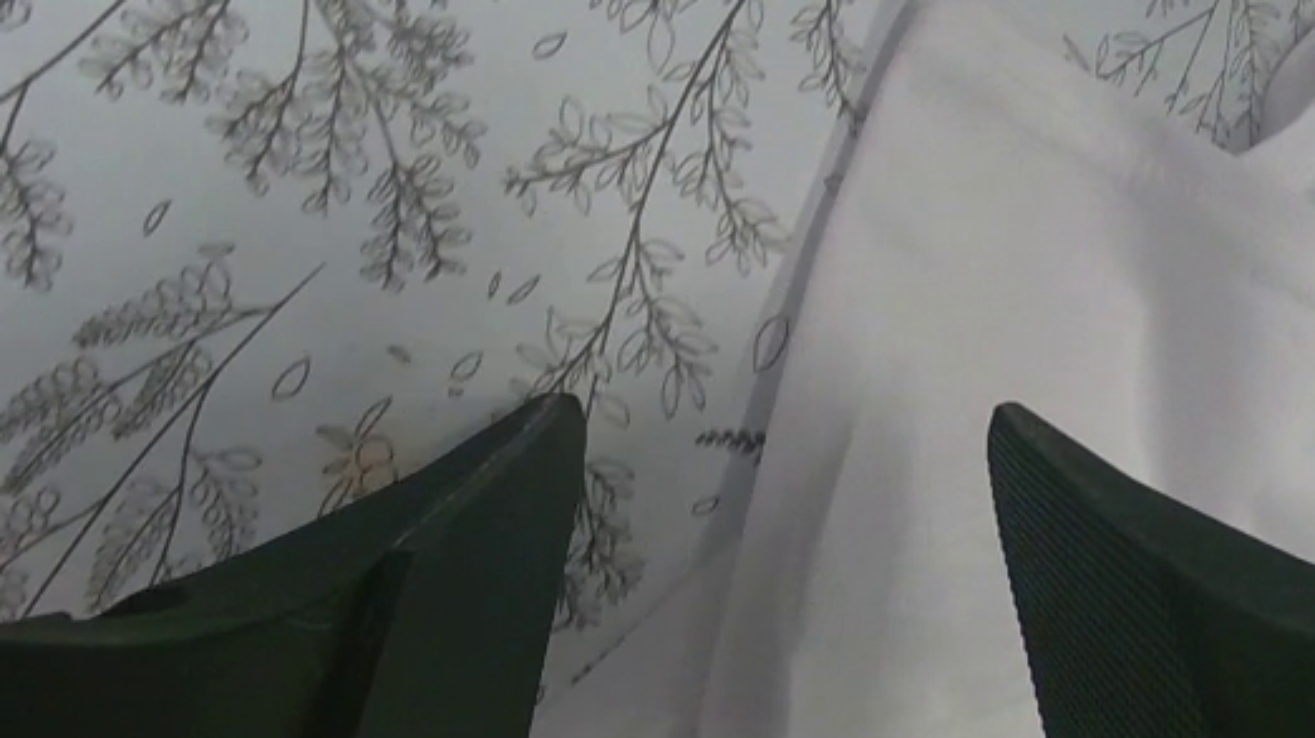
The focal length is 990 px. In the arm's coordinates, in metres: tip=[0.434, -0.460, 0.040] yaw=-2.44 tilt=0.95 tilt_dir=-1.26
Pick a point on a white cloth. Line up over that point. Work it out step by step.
White cloth: at (1039, 243)
Spot straight below the gripper: (723, 405)
Gap right in the picture ≈ 0.067 m
Gap up in the picture ≈ 0.028 m
Picture right, in the arm's axes = (cos(yaw), sin(yaw)) = (cos(-2.44), sin(-2.44)) = (-0.764, -0.645)
Picture up, in the arm's axes = (-sin(yaw), cos(yaw)) = (0.645, -0.764)
Move = gap right * picture right + gap up * picture up = 0.067 * (-0.764, -0.645) + 0.028 * (0.645, -0.764) = (-0.033, -0.065) m
Goal = tip + move = (0.434, -0.460) + (-0.033, -0.065) = (0.401, -0.525) m
Distance to move = sqrt((-0.033)^2 + (-0.065)^2) = 0.073 m
Already lined up (within 0.02 m)? 0.073 >= 0.02, so no
